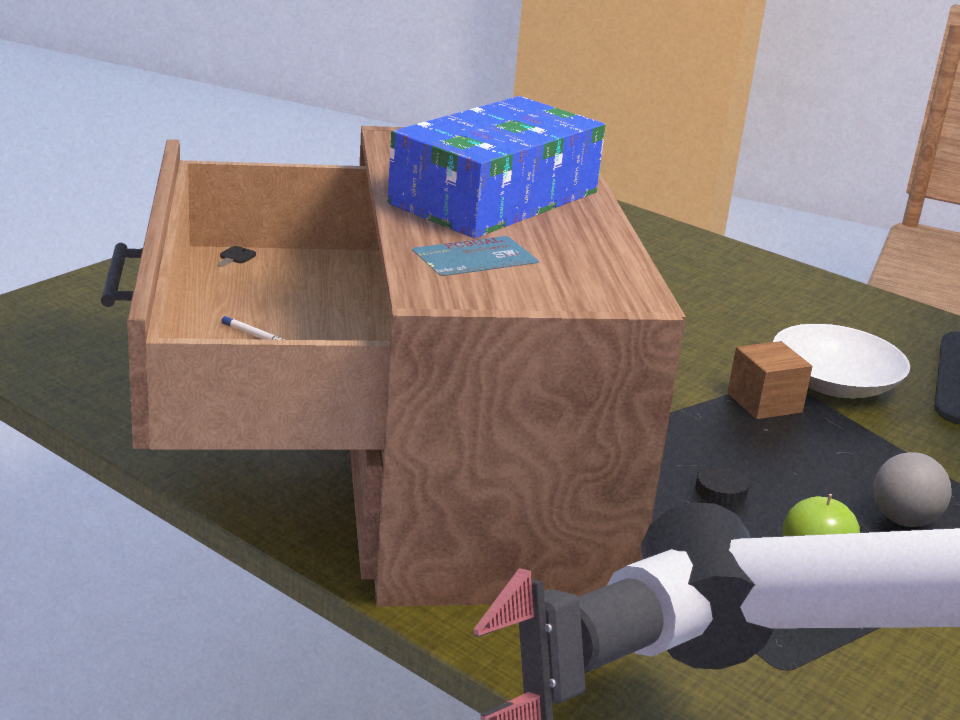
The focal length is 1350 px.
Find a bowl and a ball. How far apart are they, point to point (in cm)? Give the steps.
Bowl: at (846, 359), depth ≈ 149.6 cm
Ball: at (912, 489), depth ≈ 118.3 cm
Difference across the image ≈ 11.7 cm
Depth difference = 149.6 - 118.3 = 31.3 cm
Straight-line distance = sqrt(difference across the image^2 + depth difference^2) = sqrt(11.7^2 + 31.3^2) = 33.4 cm
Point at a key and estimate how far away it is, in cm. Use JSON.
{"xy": [236, 255], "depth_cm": 129.2}
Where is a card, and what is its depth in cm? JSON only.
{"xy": [474, 255], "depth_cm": 104.7}
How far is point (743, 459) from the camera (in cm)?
130.3
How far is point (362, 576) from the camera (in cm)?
106.6
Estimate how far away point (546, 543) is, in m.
1.053
